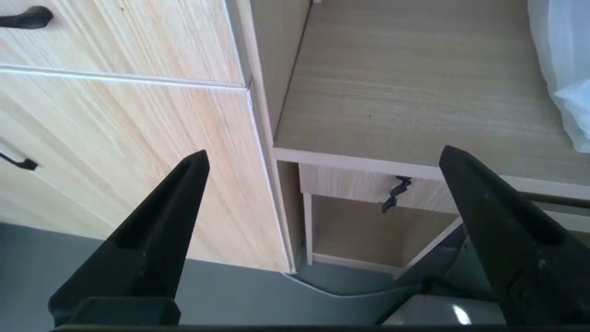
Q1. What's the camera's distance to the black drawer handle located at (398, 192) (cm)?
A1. 39.2cm

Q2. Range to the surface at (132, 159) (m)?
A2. 0.420m

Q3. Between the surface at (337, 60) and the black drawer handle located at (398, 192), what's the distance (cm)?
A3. 21.4cm

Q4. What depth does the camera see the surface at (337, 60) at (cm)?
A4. 45.1cm

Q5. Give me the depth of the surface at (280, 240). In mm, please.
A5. 633mm

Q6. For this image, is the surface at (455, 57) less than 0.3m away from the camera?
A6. No

